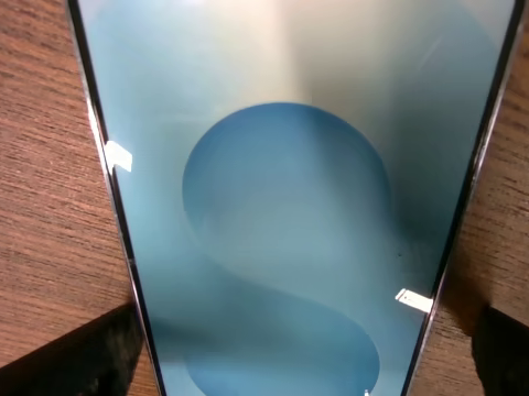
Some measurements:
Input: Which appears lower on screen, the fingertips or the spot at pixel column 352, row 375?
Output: The spot at pixel column 352, row 375.
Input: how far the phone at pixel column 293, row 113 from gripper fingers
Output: About 5.6 cm.
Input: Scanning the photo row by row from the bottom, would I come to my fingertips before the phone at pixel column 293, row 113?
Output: Yes.
